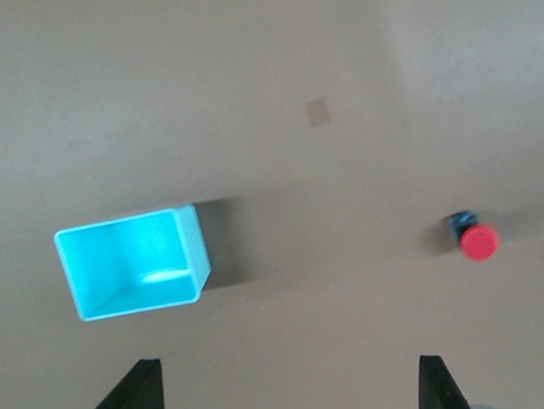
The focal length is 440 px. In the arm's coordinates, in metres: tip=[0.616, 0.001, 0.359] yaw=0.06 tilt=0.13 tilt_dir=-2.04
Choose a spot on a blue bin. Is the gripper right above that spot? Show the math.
Blue bin: pixel (141, 262)
Where the gripper would land: (331, 194)
Gap right in the picture ≈ -0.243 m
Gap up in the picture ≈ -0.086 m
Picture right, in the arm's axes = (cos(yaw), sin(yaw)) = (cos(0.06), sin(0.06)) = (0.998, 0.060)
Picture up, in the arm's axes = (-sin(yaw), cos(yaw)) = (-0.060, 0.998)
Move = gap right × picture right + gap up × picture up = -0.243 × (0.998, 0.060) + (-0.086) × (-0.060, 0.998) = (-0.237, -0.100) m
Goal = tip + move = (0.616, 0.001) + (-0.237, -0.100) = (0.379, -0.099) m
Distance to move = √((-0.237)² + (-0.100)²) = 0.257 m
Lined up (within 0.02 m)? 0.257 ≥ 0.02, so no
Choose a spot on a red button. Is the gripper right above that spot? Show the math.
Red button: pixel (479, 240)
Where the gripper would land: (331, 194)
Gap right in the picture ≈ 0.156 m
Gap up in the picture ≈ -0.034 m
Picture right, in the arm's axes = (cos(yaw), sin(yaw)) = (cos(0.06), sin(0.06)) = (0.998, 0.060)
Picture up, in the arm's axes = (-sin(yaw), cos(yaw)) = (-0.060, 0.998)
Move = gap right × picture right + gap up × picture up = 0.156 × (0.998, 0.060) + (-0.034) × (-0.060, 0.998) = (0.158, -0.025) m
Goal = tip + move = (0.616, 0.001) + (0.158, -0.025) = (0.774, -0.024) m
Distance to move = √(0.158² + (-0.025)²) = 0.160 m
Lined up (within 0.02 m)? 0.160 ≥ 0.02, so no
